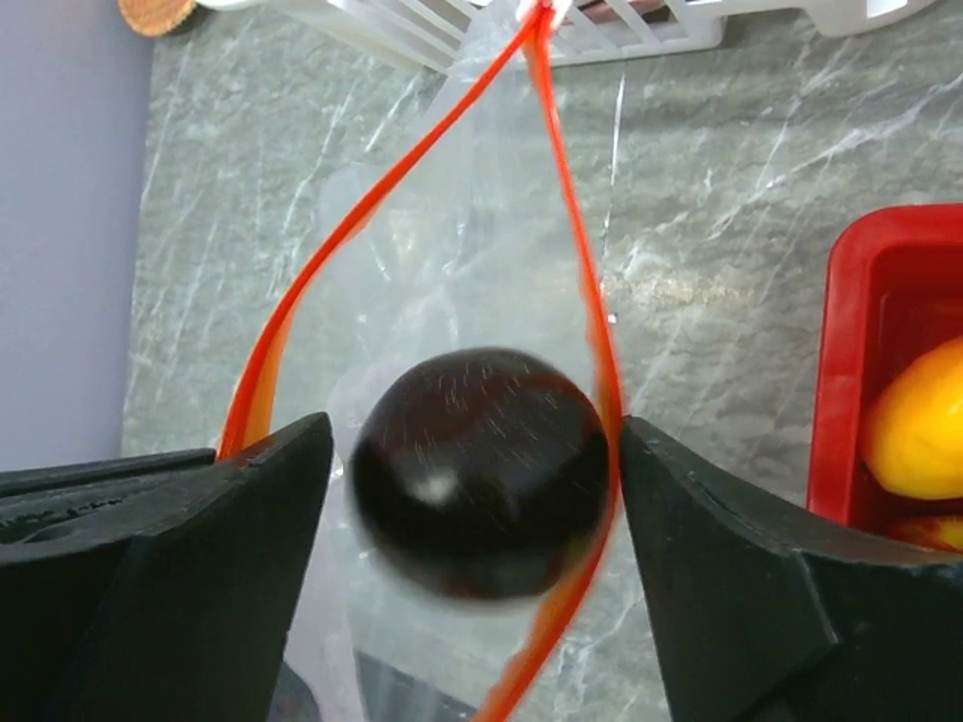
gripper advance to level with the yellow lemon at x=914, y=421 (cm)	3.8
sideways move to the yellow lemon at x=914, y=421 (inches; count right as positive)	6.2
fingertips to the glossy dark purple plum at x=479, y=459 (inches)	1.0
